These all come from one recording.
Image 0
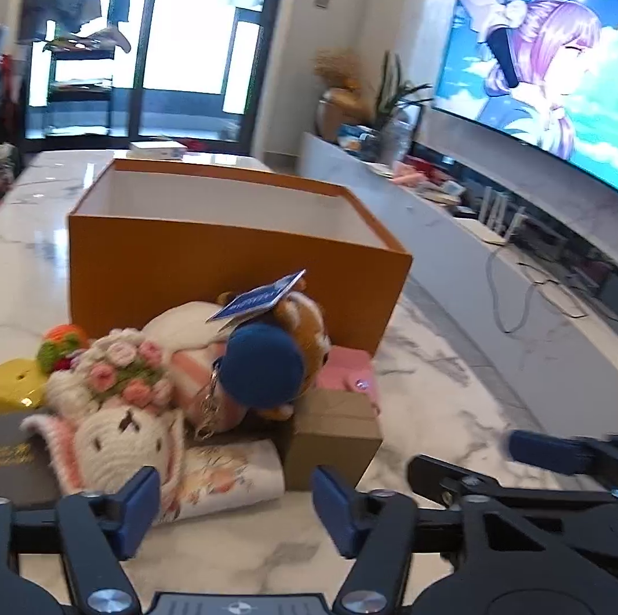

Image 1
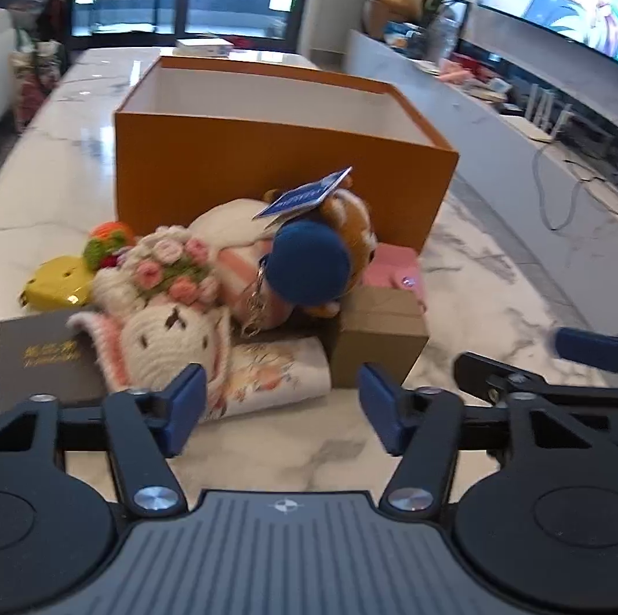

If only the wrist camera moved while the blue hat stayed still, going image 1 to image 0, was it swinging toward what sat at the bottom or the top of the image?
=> The top.
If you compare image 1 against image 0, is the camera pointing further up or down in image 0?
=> Up.
